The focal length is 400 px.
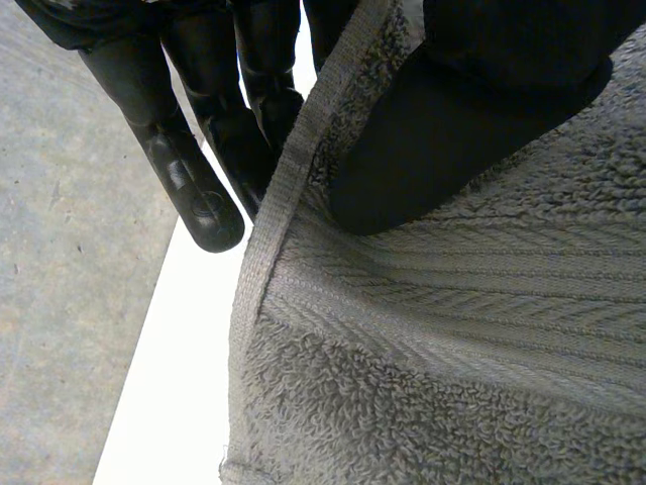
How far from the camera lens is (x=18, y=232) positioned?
1.471ft

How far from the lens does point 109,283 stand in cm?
49.9

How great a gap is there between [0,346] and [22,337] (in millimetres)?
20

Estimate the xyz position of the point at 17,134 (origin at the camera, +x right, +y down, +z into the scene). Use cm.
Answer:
(-35.3, -12.8, 45.2)

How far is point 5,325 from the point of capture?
0.44m

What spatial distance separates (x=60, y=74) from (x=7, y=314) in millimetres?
291

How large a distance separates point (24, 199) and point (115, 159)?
111 millimetres

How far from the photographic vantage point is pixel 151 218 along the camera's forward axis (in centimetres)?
53.1

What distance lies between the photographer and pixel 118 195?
0.51 m

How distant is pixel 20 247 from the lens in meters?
0.45

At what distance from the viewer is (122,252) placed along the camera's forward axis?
509 mm

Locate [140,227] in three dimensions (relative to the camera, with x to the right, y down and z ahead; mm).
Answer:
(-243, -24, 523)

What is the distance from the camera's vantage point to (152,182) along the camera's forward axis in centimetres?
53.4

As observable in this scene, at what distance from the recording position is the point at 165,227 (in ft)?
1.77

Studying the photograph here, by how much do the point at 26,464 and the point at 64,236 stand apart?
0.855 ft

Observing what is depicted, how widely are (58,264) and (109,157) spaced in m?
0.15

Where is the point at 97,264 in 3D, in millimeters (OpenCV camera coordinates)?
(-283, 23, 492)

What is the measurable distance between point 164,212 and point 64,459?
32.0 centimetres
